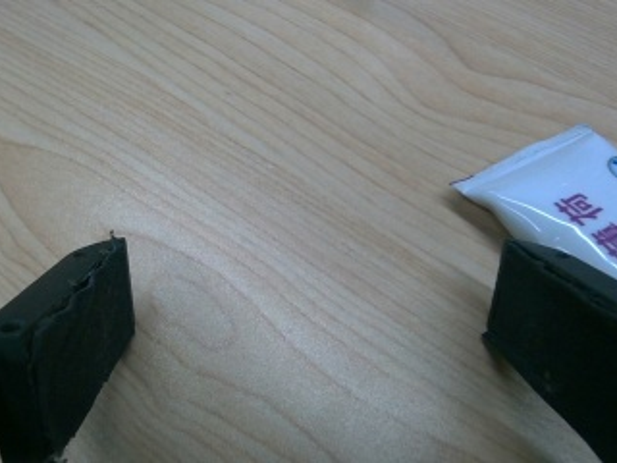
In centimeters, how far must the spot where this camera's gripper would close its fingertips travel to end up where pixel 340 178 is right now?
2.5

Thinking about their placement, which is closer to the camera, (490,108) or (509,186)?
(509,186)

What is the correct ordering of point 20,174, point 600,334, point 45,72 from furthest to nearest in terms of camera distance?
1. point 45,72
2. point 20,174
3. point 600,334

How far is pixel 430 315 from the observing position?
104 millimetres

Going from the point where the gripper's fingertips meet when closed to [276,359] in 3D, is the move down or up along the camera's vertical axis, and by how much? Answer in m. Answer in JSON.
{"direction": "down", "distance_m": 0.023}

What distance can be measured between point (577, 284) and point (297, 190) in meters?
0.070

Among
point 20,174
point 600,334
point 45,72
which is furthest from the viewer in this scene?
point 45,72

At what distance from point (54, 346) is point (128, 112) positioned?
0.093 meters

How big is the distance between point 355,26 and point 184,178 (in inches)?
3.46

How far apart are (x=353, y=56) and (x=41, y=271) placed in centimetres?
11.9

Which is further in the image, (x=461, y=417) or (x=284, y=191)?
(x=284, y=191)

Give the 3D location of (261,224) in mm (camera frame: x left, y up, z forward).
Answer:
(13, 2, 113)

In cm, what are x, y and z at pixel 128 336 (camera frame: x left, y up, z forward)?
(4.2, -2.5, 9.4)

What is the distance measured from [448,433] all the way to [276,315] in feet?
0.147

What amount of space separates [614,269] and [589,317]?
37mm

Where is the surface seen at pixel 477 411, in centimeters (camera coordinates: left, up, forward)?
(-3.6, -3.9, 9.4)

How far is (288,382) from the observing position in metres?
0.094

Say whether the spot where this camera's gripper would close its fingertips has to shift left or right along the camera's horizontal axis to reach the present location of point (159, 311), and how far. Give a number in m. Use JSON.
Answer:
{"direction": "left", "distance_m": 0.036}

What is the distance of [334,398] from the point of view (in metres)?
0.093

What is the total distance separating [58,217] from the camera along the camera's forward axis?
0.111 m

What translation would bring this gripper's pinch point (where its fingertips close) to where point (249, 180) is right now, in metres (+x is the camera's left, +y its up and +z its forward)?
(0.016, 0.021, 0.007)

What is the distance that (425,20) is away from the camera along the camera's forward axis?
158mm

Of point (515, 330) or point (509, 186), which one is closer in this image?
point (515, 330)

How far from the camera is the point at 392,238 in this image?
11.3cm

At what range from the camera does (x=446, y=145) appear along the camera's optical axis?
13.0 centimetres

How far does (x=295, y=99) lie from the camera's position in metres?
0.136

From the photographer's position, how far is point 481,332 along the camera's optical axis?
103 mm
